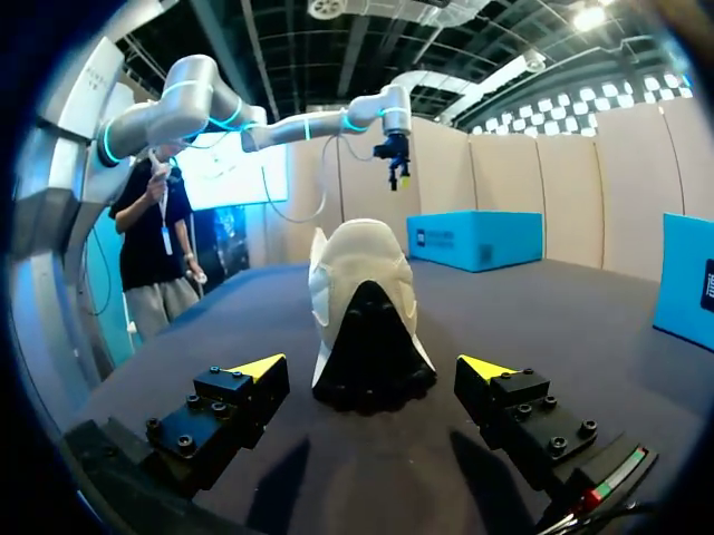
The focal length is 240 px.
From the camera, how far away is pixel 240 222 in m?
1.980

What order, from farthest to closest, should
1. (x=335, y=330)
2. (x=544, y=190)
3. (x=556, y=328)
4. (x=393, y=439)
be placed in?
1. (x=544, y=190)
2. (x=556, y=328)
3. (x=335, y=330)
4. (x=393, y=439)

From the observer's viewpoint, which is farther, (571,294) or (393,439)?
(571,294)

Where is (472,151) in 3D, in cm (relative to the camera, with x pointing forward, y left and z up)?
(212.9, -108.1, 133.7)

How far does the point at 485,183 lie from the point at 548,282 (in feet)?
7.335

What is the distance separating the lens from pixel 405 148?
66.6 cm

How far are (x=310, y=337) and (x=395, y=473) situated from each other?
19.4 centimetres

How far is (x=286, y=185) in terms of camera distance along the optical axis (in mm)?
1797

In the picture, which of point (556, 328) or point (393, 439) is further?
point (556, 328)

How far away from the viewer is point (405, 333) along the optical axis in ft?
0.470

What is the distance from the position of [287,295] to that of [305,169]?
1.783 m

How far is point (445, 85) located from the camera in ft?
12.458

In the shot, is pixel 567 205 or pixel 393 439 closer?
pixel 393 439

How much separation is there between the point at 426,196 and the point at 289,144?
133.5 cm

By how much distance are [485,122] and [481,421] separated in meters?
6.538

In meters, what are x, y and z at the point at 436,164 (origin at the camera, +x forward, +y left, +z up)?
(1.932, -0.588, 1.009)

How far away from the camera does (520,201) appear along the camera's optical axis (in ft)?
6.696

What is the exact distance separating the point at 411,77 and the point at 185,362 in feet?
18.410

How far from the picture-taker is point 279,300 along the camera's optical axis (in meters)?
0.422

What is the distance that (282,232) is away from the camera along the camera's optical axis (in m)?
1.977

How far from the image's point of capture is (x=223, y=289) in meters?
0.554

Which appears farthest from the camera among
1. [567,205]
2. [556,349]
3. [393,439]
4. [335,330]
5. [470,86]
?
[470,86]

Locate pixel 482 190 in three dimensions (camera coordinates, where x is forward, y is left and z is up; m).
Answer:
(2.207, -1.176, 0.903)
